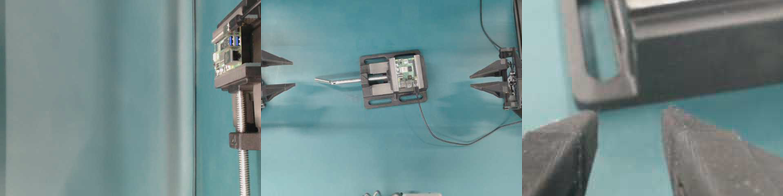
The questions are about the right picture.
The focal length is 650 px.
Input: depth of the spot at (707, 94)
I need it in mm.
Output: 297 millimeters.
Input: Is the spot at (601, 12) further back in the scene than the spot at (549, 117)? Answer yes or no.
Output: Yes.
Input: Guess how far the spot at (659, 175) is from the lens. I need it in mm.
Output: 269 millimeters.
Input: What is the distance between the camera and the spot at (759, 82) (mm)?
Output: 298 millimeters.
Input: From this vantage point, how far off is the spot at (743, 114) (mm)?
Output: 288 millimeters.
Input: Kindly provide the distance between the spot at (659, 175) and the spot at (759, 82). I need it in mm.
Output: 67 millimeters.
